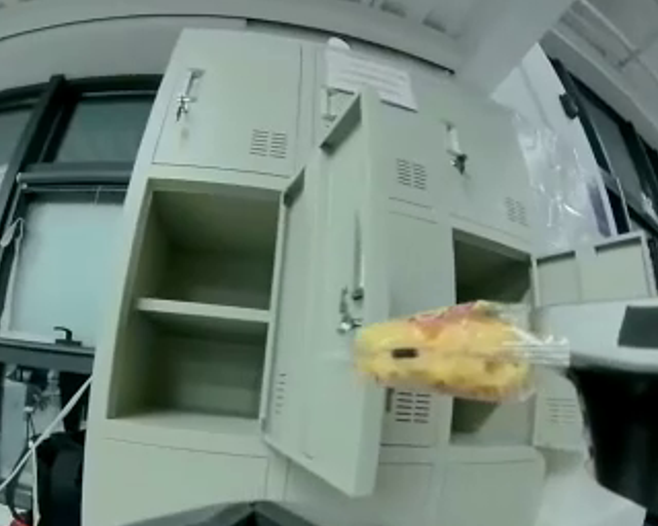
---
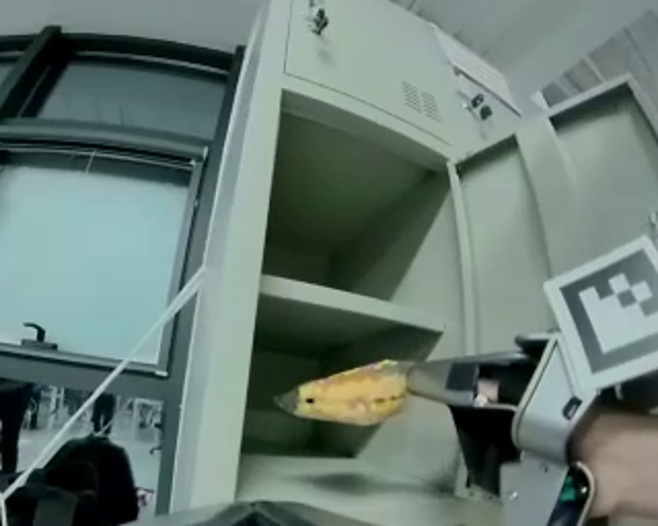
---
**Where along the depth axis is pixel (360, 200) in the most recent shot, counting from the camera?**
21.5 inches

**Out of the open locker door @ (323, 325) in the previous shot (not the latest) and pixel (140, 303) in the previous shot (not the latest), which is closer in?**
the open locker door @ (323, 325) in the previous shot (not the latest)

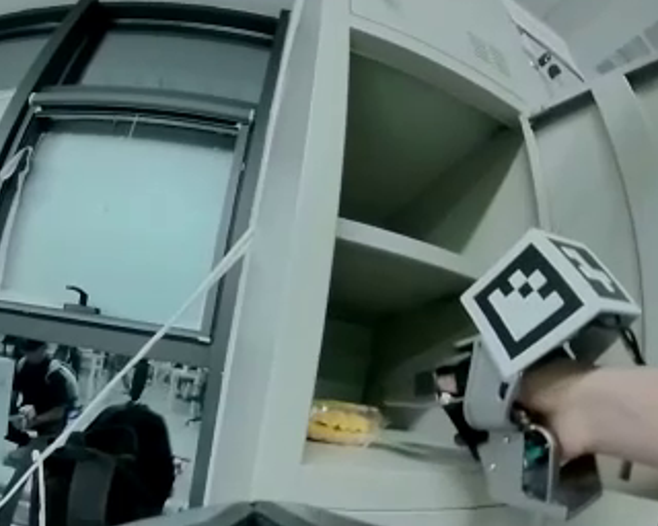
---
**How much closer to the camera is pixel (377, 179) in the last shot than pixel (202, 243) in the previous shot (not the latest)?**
14.5 inches

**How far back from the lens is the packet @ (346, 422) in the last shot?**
10.7 inches

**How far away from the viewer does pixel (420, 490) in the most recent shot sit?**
7.7 inches

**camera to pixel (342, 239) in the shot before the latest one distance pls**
26.9 inches

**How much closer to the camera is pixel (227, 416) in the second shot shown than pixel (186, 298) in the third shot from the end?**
23.9 inches

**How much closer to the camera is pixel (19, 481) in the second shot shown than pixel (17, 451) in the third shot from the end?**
18.9 inches

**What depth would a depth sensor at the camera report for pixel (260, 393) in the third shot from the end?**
30.7 inches

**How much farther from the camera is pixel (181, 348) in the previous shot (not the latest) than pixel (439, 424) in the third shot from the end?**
12.1 inches

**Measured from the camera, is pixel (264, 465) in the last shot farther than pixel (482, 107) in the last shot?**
no

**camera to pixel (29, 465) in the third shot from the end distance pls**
20.5 inches

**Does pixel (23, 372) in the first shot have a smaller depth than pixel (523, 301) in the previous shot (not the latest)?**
no

